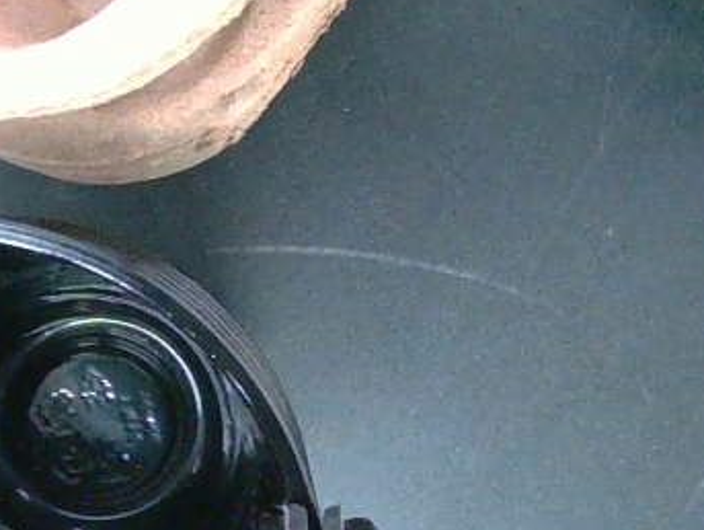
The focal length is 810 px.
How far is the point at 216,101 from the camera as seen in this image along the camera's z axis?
120mm

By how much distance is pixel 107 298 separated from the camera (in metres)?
0.155

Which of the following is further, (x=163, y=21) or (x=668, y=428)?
(x=668, y=428)

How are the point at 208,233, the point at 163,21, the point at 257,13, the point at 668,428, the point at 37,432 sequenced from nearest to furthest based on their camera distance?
the point at 163,21, the point at 257,13, the point at 37,432, the point at 208,233, the point at 668,428

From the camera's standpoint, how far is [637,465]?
227 mm

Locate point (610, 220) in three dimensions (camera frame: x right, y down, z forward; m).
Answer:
(0.070, -0.012, 0.222)

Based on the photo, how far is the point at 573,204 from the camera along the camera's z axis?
22.0cm

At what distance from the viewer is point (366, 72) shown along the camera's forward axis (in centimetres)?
21.1

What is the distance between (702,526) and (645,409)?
0.039 meters

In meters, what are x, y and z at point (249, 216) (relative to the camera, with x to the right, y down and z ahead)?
(-0.027, -0.012, 0.208)

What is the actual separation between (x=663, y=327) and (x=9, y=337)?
169mm

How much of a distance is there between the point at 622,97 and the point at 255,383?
0.529 ft

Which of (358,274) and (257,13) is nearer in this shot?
(257,13)

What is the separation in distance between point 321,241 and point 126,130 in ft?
0.330

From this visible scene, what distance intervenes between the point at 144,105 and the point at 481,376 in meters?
0.135

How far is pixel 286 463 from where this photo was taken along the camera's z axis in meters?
0.096

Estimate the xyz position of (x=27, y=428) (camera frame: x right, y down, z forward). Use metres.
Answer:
(-0.065, 0.033, 0.157)

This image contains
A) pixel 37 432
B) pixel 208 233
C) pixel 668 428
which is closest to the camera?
pixel 37 432

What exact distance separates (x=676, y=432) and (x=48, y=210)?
0.180 m

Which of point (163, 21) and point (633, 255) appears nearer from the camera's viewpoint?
point (163, 21)

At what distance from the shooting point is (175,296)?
0.316ft

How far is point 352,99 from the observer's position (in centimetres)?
21.0

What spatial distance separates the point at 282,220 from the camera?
8.24 inches
